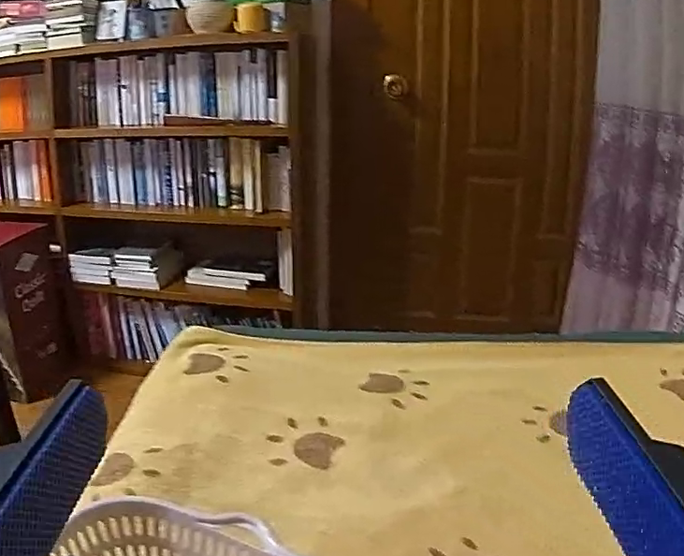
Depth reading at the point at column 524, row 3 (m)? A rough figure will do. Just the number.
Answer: 1.5
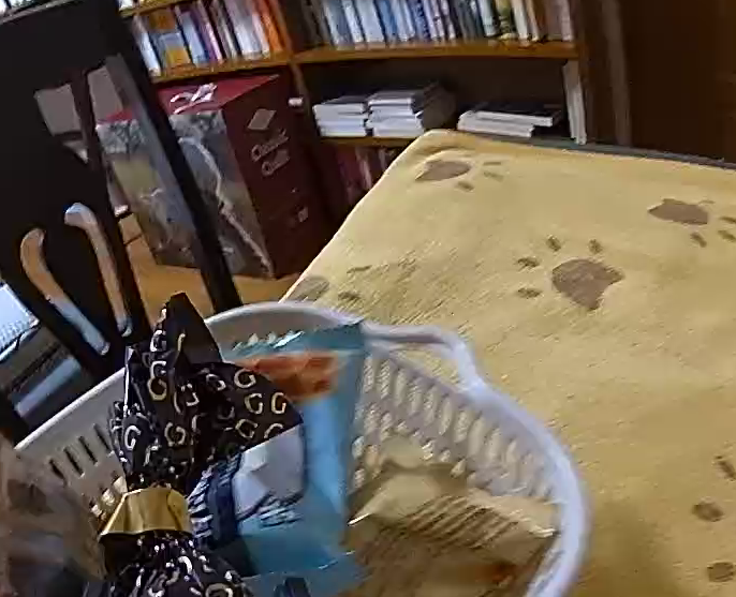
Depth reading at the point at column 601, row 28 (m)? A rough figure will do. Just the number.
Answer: 1.5
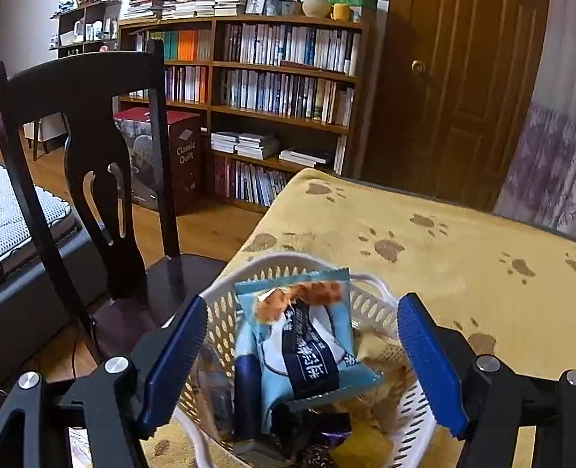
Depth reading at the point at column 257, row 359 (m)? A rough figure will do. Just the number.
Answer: 0.2
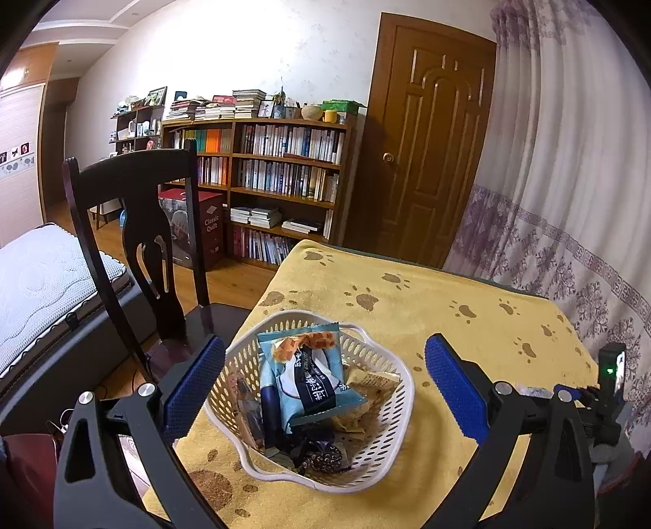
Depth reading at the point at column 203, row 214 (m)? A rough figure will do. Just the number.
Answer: 1.6
